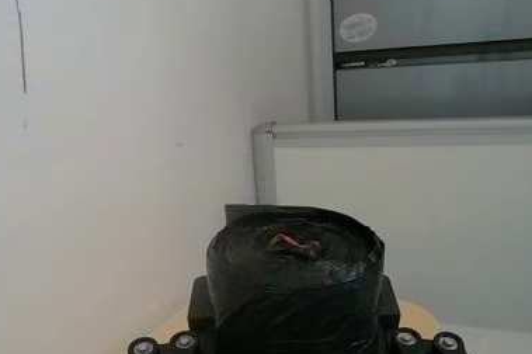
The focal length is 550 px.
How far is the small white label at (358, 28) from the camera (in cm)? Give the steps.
Real span ~ 7.2 cm
Endpoints: (340, 28), (376, 28)
Span in pixels = 376 - 340 = 36 px
Distance from the camera = focal length * real span / span in pixels = 550 * 7.2 / 36 = 110.0 cm
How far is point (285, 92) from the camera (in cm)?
97.0
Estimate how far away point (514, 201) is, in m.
0.765
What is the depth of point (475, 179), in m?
0.774
